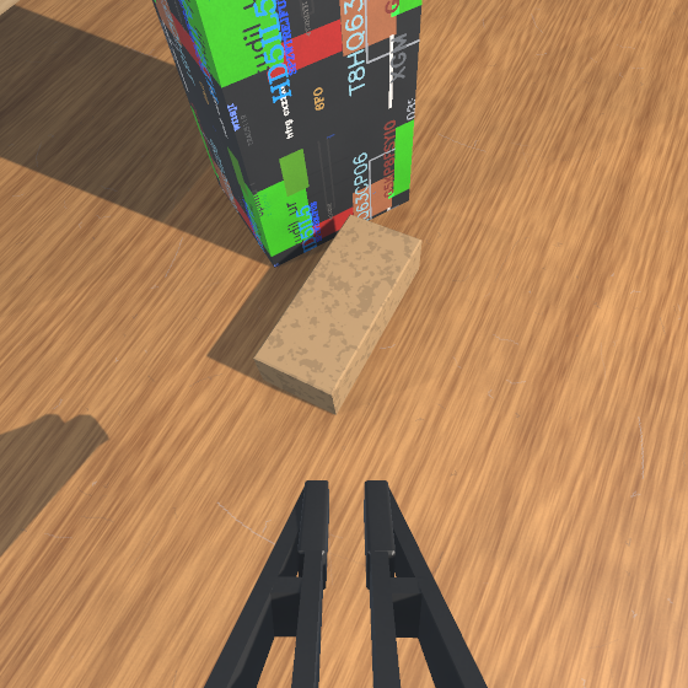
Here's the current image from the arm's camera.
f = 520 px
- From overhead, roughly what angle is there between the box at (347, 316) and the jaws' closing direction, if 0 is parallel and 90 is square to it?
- Approximately 62°
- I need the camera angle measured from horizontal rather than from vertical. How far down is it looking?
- Approximately 61°
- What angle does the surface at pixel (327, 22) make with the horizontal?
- Approximately 90°
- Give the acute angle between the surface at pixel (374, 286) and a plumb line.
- Approximately 90°
